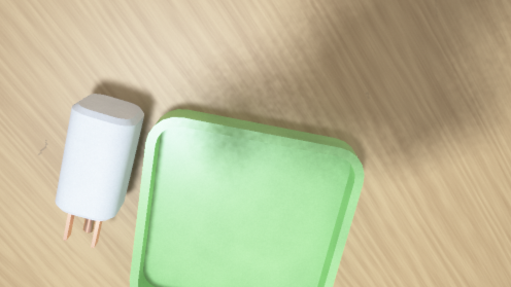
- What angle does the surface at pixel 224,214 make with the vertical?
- 90°.
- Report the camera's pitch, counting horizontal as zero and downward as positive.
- 73°.
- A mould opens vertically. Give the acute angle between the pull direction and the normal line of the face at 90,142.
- 0°.
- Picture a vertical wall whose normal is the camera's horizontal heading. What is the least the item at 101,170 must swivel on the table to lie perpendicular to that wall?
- 17°.
